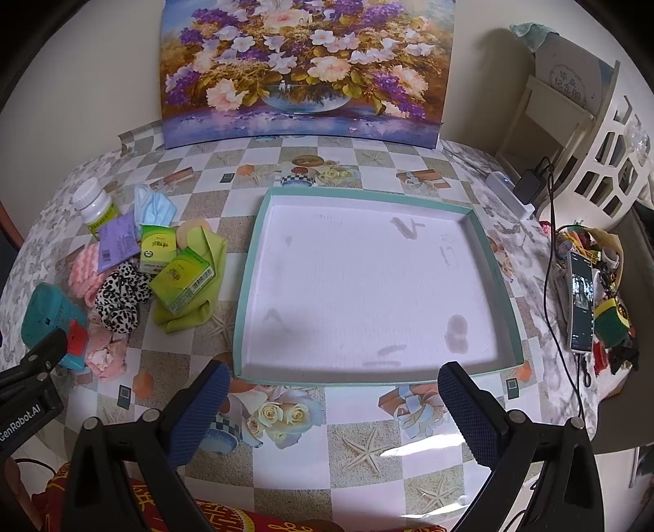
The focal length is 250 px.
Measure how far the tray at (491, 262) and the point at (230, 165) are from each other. ~43.3 cm
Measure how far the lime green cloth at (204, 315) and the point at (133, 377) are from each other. ~11.3 cm
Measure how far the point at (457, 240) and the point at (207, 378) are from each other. ~34.2 cm
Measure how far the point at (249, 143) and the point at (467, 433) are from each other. ~52.0 cm
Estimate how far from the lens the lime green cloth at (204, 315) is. ~23.4 cm
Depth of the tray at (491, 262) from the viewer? ~28.2 cm
